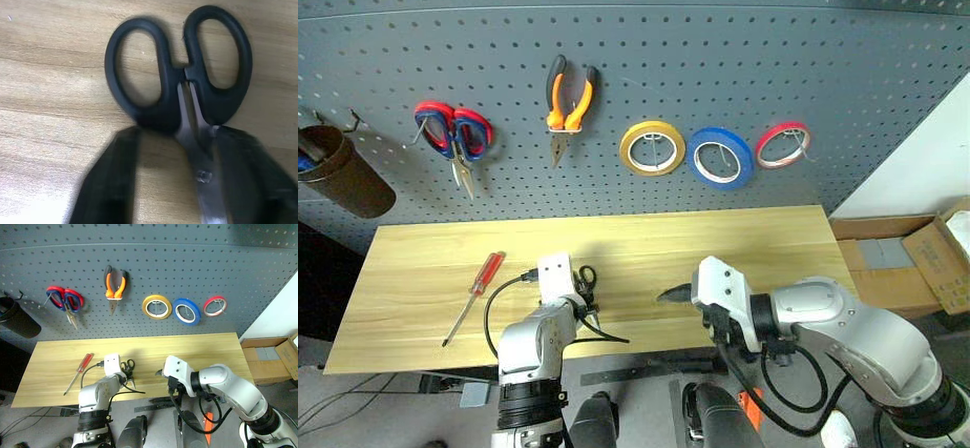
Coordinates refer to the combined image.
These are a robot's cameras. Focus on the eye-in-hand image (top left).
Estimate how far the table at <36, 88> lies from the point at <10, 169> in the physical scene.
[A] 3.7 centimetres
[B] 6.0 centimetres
A

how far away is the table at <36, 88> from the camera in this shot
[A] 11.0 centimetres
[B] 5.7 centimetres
A

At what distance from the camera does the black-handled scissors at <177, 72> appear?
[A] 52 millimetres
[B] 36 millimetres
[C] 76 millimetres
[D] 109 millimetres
D

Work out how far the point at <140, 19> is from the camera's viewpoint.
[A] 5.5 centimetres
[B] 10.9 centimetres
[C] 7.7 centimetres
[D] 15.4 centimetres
B

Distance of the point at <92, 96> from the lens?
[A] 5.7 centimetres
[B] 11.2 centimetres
B

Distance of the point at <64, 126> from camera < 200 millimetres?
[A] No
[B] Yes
B

